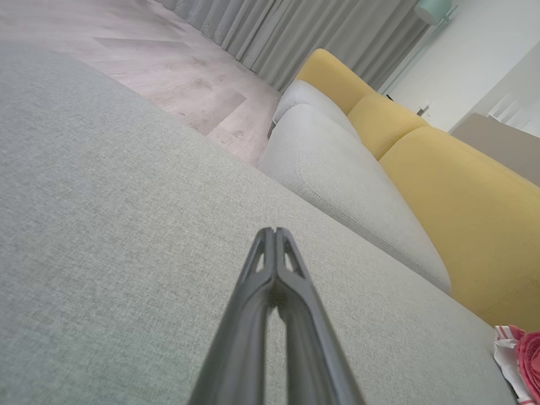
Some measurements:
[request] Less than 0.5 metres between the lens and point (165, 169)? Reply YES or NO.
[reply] YES.
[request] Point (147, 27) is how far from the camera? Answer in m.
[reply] 2.034 metres.
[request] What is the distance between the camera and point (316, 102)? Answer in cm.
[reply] 176.4 centimetres.
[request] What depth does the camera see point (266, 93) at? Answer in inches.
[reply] 111.7 inches.
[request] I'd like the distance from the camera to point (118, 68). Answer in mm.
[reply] 1246 millimetres.
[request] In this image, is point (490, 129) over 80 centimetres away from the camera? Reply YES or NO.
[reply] YES.
